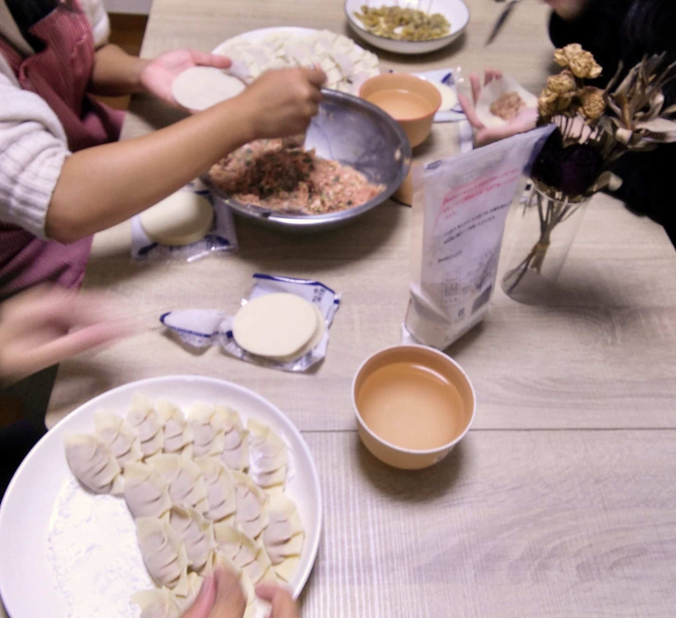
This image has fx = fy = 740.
Please identify which of the white plate seen at (265, 32) and the uncooked dumpling seen at (283, 535) is nearest the camera.
A. the white plate
B. the uncooked dumpling
=> B
What's the span of the uncooked dumpling seen at (283, 535) along its longest direction?
A. 30 mm
B. 75 mm
C. 118 mm
D. 47 mm
=> B
Would you mind estimating how wide the uncooked dumpling seen at (283, 535) is?
A. 37 mm
B. 138 mm
C. 72 mm
=> A
Quick check: width of the peach colored bowl seen at (433, 363)?
A. 236 mm
B. 482 mm
C. 115 mm
D. 56 mm
=> C
